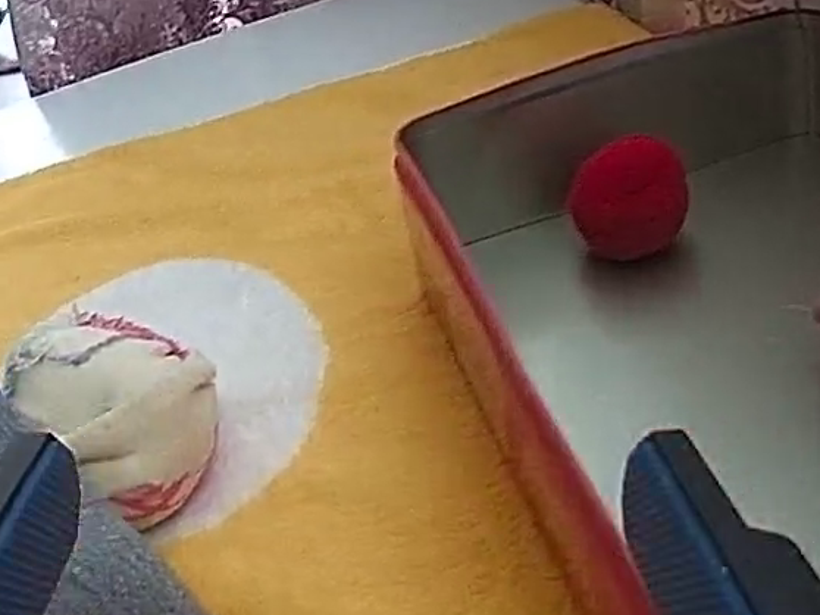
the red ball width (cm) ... 4.1
